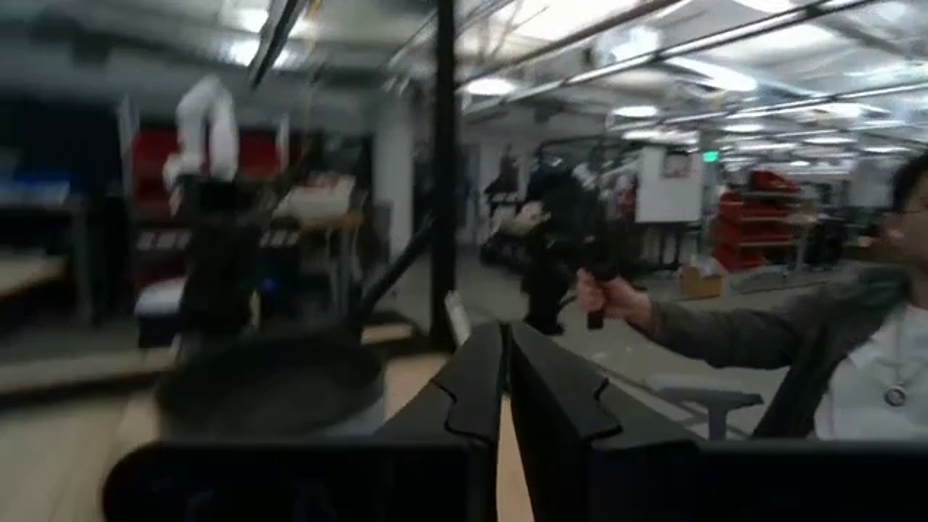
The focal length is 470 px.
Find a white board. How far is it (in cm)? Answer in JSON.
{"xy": [672, 174], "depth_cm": 512.2}
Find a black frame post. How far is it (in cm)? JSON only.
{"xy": [445, 173], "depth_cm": 82.0}
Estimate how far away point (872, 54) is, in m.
4.272
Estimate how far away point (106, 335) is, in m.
3.238
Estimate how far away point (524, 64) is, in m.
5.104
